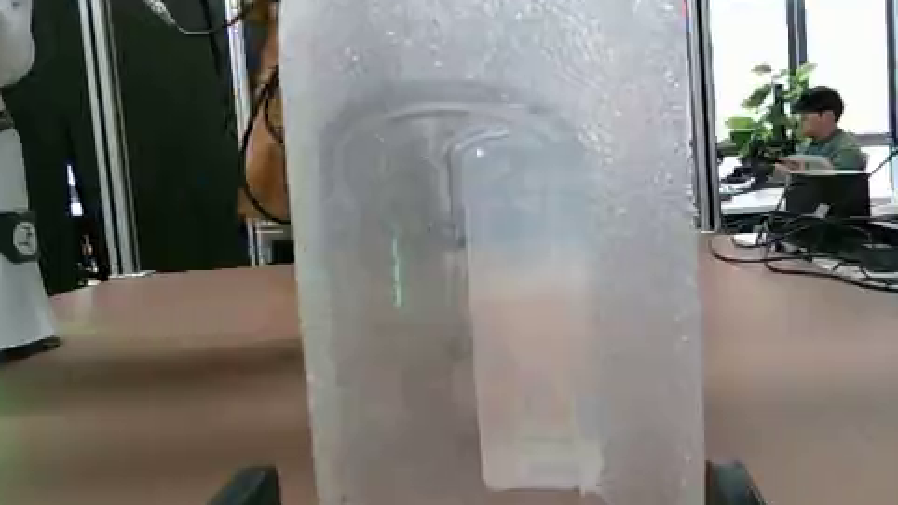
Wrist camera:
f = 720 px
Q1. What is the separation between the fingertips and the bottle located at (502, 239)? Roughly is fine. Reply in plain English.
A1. The bottle located at (502, 239) sits 6 cm from the gripper's fingertips.

